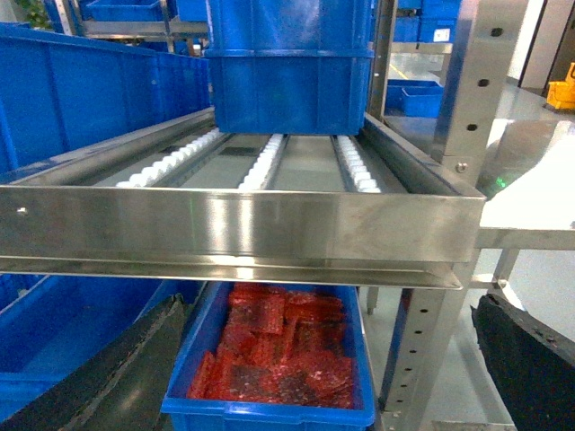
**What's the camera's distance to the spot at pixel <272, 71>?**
29.3 in

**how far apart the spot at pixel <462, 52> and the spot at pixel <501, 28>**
1.6 in

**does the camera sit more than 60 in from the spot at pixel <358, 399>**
No

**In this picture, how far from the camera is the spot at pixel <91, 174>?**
19.0 in

